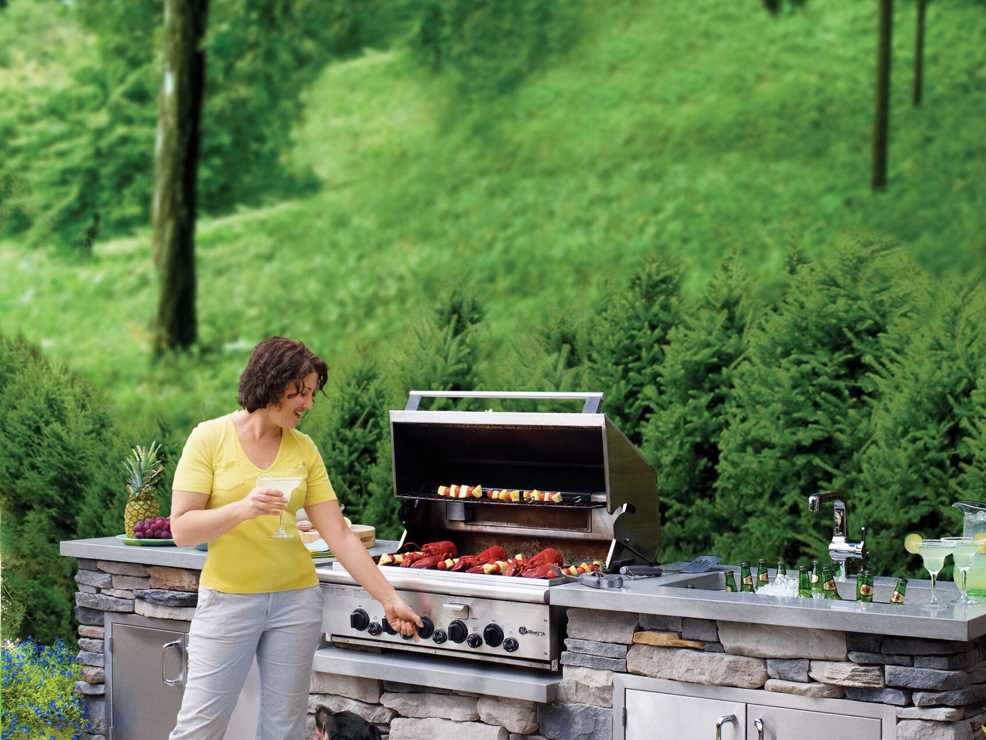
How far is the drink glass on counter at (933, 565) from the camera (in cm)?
360.5
